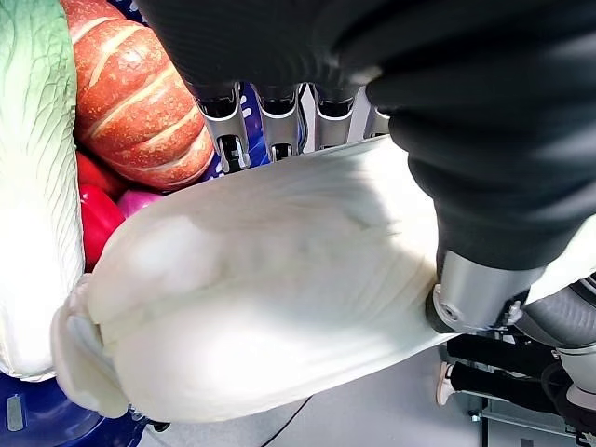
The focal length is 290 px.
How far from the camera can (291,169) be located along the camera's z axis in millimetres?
112

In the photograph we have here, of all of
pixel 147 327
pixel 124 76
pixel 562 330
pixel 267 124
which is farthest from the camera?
pixel 124 76

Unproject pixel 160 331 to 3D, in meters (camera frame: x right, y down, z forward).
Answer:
(-0.045, 0.029, 0.093)

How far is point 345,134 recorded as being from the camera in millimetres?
131

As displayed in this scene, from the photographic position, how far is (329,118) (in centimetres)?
11.9

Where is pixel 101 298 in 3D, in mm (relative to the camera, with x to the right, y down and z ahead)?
(-67, 19, 98)

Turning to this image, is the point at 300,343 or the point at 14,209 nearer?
the point at 300,343

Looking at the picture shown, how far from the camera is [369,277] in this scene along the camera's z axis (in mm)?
98

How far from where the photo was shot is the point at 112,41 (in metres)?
0.264

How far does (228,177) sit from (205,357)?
6.5 centimetres

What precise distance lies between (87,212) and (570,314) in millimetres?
413

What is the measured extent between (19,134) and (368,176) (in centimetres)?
25.1

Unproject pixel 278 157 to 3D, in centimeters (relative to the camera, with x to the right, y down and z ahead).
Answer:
(-1.2, -4.1, 14.4)

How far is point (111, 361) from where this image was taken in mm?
100

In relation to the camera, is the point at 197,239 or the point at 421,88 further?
the point at 197,239

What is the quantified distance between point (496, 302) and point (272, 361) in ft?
0.224

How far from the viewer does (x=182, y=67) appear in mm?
76

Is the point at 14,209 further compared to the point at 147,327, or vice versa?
the point at 14,209

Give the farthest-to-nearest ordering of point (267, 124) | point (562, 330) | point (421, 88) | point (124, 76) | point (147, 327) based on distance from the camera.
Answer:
1. point (124, 76)
2. point (562, 330)
3. point (267, 124)
4. point (147, 327)
5. point (421, 88)

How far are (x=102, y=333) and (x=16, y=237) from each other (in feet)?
0.632

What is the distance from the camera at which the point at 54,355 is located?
0.344 ft

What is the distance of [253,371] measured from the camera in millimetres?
94
